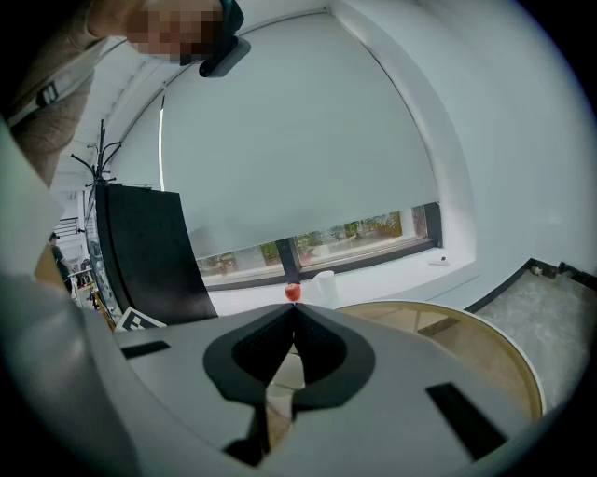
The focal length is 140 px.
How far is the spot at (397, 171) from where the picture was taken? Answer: approximately 572 millimetres
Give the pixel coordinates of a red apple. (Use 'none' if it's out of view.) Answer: (293, 291)
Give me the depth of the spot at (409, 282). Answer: approximately 493 millimetres
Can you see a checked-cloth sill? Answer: no
